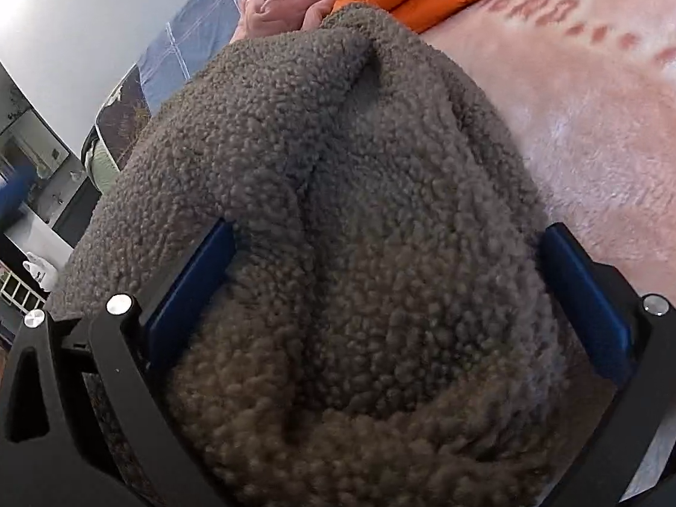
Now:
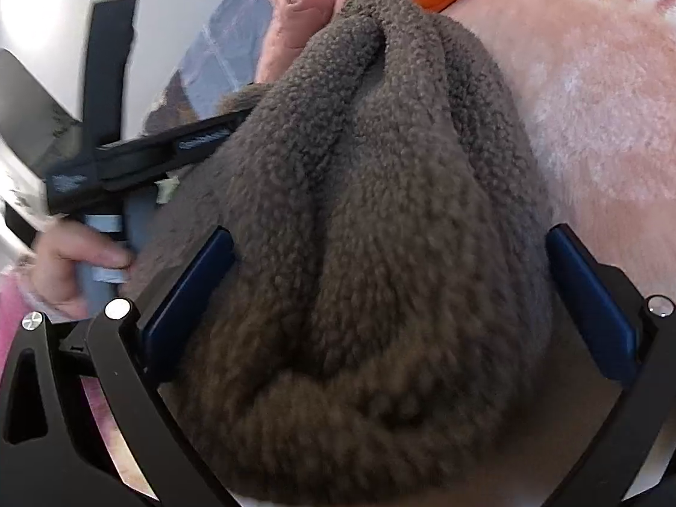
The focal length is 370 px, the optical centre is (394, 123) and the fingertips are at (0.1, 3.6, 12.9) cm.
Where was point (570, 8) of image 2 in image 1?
[558, 50]
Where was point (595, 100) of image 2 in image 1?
[584, 152]
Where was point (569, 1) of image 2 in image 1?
[556, 43]
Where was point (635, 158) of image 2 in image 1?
[626, 216]
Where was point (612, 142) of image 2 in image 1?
[601, 198]
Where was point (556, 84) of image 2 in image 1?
[541, 130]
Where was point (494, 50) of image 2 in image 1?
[477, 84]
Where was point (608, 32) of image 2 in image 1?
[600, 80]
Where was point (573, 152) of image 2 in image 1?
[559, 205]
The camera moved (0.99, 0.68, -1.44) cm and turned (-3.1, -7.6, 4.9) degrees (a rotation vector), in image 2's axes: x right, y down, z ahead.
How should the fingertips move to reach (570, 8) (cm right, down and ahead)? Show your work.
Same point in image 1: (558, 50)
Lens distortion: too large to triangulate
Depth ≈ 18.2 cm
Right of the camera ≈ 9.8 cm
Down from the camera ≈ -6.4 cm
From the fingertips = (right, down, depth) - fingertips = (9.8, -6.4, 18.2) - (0.1, 3.6, 12.9) = (9.7, -10.0, 5.3) cm
Between the fingers? no
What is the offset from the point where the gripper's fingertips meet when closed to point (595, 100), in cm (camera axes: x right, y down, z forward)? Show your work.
Same point in image 1: (584, 152)
Lens distortion: significant, but it mostly cancels in the depth
Corrected for the turn = (584, 152) rotated by (3.1, 7.6, -4.9) degrees = (652, 114)
Shift in x = 652 - 595 = 57 px
Pixels from centre = 652 - 394 = 258 px
Depth = (focal length * move right - pixels from centre * move ahead) / shift = (370 * 0.99 - 258 * (-1.44)) / 57 = (366.3 - (-371.52)) / 57 = 737.82 / 57 = 12.9 cm
Right of the camera ≈ 7.8 cm
Down from the camera ≈ -0.9 cm
From the fingertips = (right, down, depth) - fingertips = (7.8, -0.9, 12.9) - (0.1, 3.6, 12.9) = (7.7, -4.5, 0.0) cm
Between the fingers? no
